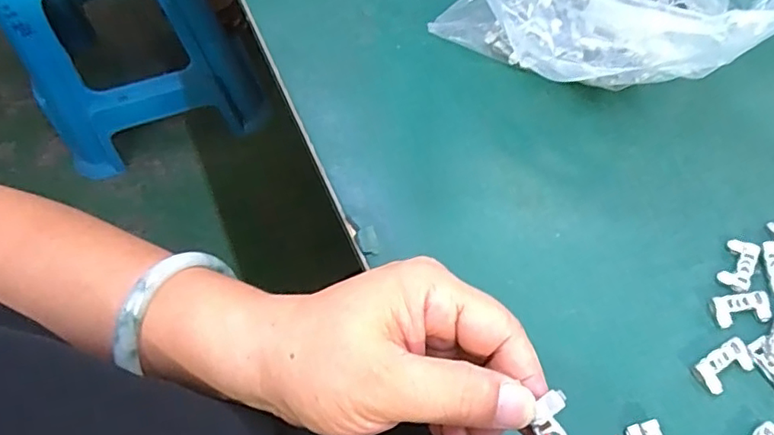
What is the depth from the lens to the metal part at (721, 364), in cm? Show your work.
Edge pixels: (700, 381), (747, 346)
Actual size parallel to the image plane ≈ 3.0 cm
Size in pixels = √((747 − 700)² + (381 − 346)²) = 59 px
Focal length ≈ 570 px
Distance = focal length × actual size / size in pixels = 570 × 3.0 / 59 = 29.0 cm
